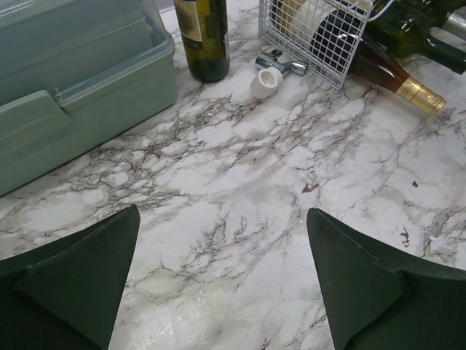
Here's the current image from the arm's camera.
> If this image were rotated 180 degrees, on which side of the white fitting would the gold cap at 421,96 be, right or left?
Left.
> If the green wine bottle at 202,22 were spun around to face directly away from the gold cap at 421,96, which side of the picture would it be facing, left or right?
Left.
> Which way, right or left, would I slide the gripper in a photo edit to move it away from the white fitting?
Left.
